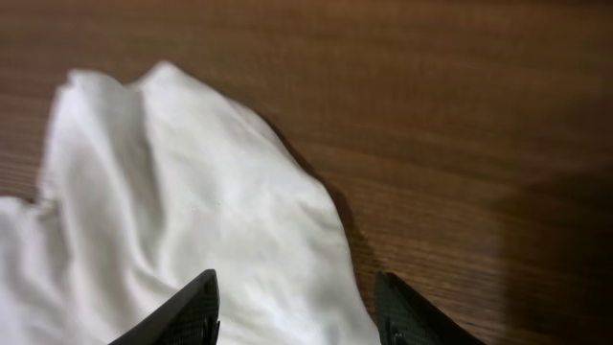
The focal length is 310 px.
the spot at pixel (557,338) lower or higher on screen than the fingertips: Lower.
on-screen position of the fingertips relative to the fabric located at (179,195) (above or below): Below.
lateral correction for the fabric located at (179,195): Left.
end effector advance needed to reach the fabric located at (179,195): 75 millimeters.
